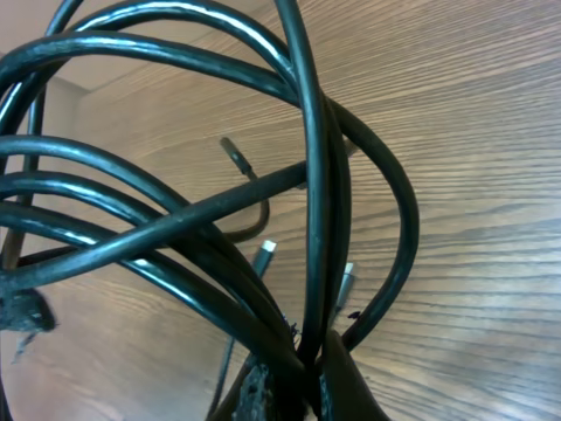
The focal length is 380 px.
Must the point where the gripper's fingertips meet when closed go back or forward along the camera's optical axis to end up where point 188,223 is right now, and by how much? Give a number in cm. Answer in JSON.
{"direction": "back", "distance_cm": 1.9}

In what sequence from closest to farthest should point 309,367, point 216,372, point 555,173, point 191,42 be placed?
point 309,367 → point 555,173 → point 216,372 → point 191,42

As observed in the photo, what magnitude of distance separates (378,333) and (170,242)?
250mm

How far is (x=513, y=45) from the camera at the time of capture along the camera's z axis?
25.8 cm

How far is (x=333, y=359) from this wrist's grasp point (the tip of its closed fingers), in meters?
0.022

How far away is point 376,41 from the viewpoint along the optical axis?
0.345 meters

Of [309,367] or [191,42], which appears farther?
[191,42]

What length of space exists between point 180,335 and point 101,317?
0.223 metres

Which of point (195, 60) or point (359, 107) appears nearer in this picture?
point (195, 60)

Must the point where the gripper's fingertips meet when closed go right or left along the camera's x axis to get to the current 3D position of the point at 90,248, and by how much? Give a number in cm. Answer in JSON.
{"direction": "left", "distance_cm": 4.5}

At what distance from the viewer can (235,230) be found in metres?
0.430

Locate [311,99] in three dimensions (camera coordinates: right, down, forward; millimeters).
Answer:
(6, -22, 77)

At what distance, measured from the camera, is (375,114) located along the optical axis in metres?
0.330

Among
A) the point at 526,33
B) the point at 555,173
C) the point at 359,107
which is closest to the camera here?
the point at 555,173

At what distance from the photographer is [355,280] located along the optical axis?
1.026ft

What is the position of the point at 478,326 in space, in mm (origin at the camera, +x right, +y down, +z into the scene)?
(131, 77, 241)

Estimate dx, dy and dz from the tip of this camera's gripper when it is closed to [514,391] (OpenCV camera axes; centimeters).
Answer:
(13.5, 7.6, 12.5)

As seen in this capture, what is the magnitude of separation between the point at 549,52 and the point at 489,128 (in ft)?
0.202

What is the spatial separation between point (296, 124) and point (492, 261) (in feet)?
0.770

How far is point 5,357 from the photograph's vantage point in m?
0.848

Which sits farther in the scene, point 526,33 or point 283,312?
point 283,312

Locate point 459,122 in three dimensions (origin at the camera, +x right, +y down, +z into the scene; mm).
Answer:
(136, -67, 275)

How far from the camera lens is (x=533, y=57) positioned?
247mm

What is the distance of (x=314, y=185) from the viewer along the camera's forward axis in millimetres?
79

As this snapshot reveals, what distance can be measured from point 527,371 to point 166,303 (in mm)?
408

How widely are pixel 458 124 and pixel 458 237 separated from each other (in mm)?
86

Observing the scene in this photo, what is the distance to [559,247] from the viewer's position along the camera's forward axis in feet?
0.713
